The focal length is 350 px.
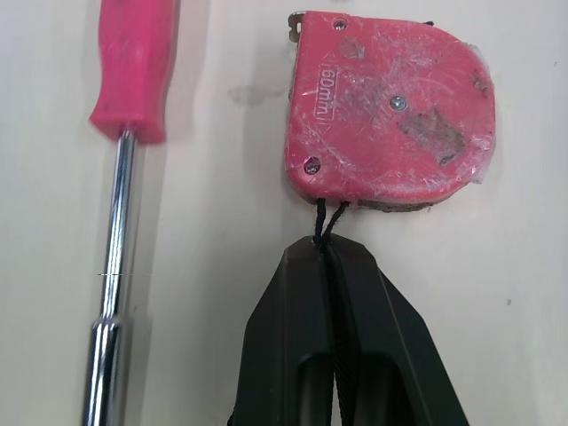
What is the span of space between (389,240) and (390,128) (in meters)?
0.033

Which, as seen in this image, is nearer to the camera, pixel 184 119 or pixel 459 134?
pixel 459 134

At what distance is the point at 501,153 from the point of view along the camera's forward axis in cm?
11.0

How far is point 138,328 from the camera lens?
0.099 meters

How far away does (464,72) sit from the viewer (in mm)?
100

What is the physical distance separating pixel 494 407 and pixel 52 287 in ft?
0.433

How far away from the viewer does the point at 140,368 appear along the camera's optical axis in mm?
97

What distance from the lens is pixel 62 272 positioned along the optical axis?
0.105 m

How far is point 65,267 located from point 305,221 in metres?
0.075

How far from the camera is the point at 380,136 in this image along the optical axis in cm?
9.4

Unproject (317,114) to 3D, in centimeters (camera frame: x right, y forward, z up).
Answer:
(0.8, 9.5, 2.7)

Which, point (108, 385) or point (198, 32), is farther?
point (198, 32)

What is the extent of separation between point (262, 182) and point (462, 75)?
6.6cm

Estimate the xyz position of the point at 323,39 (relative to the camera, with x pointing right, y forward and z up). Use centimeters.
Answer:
(1.0, 10.0, 5.0)

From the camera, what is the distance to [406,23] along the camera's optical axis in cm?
10.2

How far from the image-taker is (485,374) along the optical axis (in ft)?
0.321

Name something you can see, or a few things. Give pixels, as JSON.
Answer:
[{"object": "thin black cord", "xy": [326, 222]}]
